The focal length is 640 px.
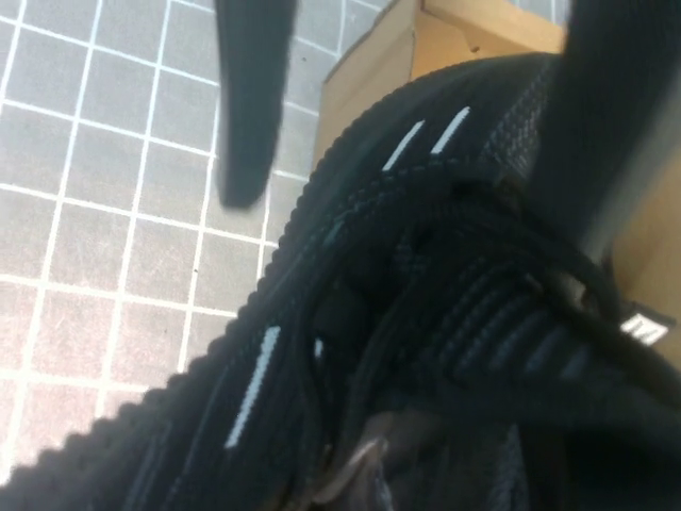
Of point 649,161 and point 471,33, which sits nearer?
point 649,161

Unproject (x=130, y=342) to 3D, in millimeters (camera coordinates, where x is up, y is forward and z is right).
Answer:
(-43, 353, -111)

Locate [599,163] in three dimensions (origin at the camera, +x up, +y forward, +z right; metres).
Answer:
(0.017, 0.109, 0.045)

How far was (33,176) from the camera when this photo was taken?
0.349 meters

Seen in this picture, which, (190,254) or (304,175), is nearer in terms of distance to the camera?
(190,254)

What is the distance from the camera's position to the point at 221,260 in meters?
0.385

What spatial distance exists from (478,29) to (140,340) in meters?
0.256

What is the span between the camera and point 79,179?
14.15 inches

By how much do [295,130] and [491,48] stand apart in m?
0.132

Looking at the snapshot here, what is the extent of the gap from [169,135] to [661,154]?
325 mm

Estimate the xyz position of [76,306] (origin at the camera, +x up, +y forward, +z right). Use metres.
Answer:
(-0.023, 0.345, -0.137)

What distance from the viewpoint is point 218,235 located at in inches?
15.25

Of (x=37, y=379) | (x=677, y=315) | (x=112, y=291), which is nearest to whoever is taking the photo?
(x=37, y=379)

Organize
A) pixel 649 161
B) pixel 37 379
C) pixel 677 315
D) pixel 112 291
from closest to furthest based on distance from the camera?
pixel 649 161 → pixel 37 379 → pixel 112 291 → pixel 677 315

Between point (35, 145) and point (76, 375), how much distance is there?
0.127 metres

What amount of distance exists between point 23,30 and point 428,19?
0.744 ft

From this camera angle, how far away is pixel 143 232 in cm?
36.8

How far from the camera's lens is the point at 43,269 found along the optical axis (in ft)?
1.122

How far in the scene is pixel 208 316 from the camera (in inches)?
14.74

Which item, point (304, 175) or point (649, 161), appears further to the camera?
point (304, 175)

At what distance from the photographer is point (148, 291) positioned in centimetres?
36.3

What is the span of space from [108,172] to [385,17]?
0.179 m

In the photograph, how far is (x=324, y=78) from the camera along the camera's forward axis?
17.42 inches
